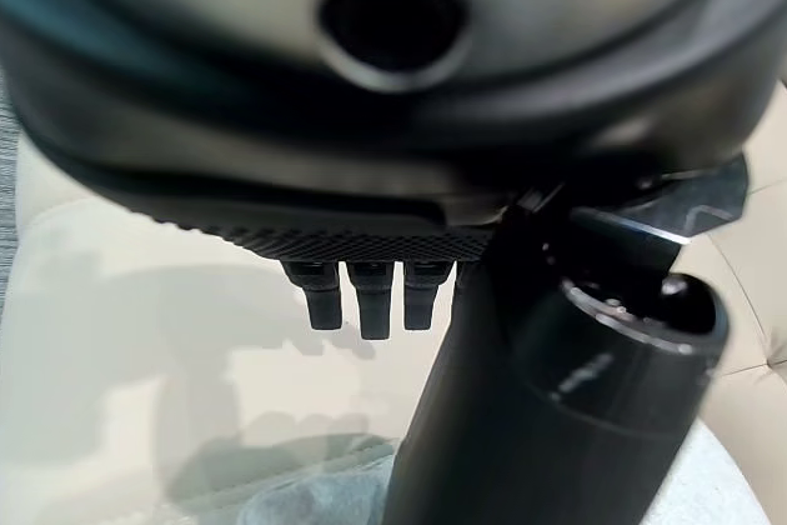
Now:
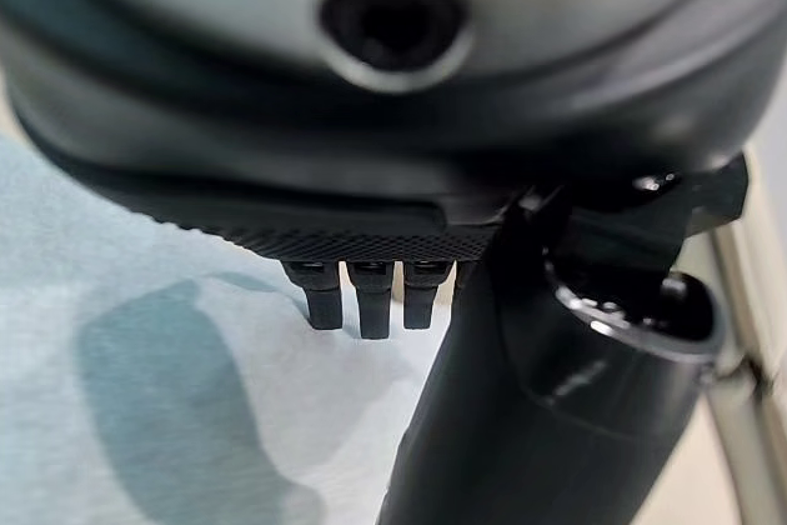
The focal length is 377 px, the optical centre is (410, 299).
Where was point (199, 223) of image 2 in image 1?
on the gripper
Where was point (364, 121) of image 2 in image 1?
on the gripper
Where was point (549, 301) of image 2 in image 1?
on the gripper
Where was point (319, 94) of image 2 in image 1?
on the gripper
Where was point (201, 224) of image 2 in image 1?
on the gripper
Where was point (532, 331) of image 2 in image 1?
on the gripper
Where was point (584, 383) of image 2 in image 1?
on the gripper
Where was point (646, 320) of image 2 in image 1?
on the gripper
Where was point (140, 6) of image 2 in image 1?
on the gripper
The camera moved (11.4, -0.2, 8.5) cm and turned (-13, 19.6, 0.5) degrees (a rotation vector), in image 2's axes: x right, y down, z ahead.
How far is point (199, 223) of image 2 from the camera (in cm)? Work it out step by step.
Same point in image 1: it moves with the camera, so can't triangulate
Estimated depth ≈ 7.1 cm
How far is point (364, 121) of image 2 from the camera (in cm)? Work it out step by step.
Same point in image 1: it moves with the camera, so can't triangulate
Estimated depth ≈ 5.0 cm
